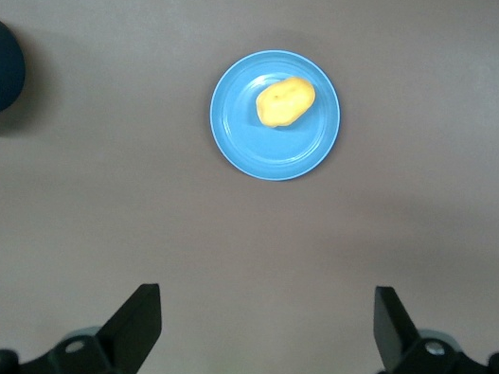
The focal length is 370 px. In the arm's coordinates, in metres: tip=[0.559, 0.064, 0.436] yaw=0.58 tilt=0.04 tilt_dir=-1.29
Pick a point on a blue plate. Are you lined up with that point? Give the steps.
Blue plate: pixel (280, 152)
Spot straight below the gripper: (288, 157)
Gap right in the picture ≈ -0.013 m
Gap up in the picture ≈ 0.008 m
Picture right, in the arm's axes = (cos(yaw), sin(yaw)) = (cos(0.58), sin(0.58)) = (0.836, 0.548)
Picture up, in the arm's axes = (-sin(yaw), cos(yaw)) = (-0.548, 0.836)
Move = gap right × picture right + gap up × picture up = -0.013 × (0.836, 0.548) + 0.008 × (-0.548, 0.836) = (-0.015, 0.000) m
New position = tip + move = (0.559, 0.064) + (-0.015, 0.000) = (0.544, 0.064) m
Length of the move = √((-0.015)² + 0.000²) = 0.015 m
Lined up (within 0.02 m)? 0.015 < 0.02, so yes
